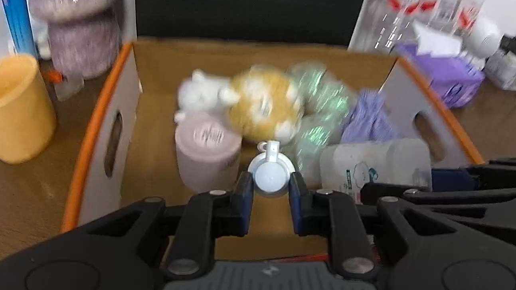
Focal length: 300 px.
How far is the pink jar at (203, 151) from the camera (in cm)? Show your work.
Physical size ≈ 5.2 cm
Endpoints: (176, 154), (240, 149)
Apparent size = √((240 − 176)² + (154 − 149)²) = 64 px
Depth = focal length × physical size ÷ apparent size = 300 × 5.2 ÷ 64 = 24.4 cm
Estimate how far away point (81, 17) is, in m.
0.280
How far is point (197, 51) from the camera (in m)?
0.311
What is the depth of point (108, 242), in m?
0.062
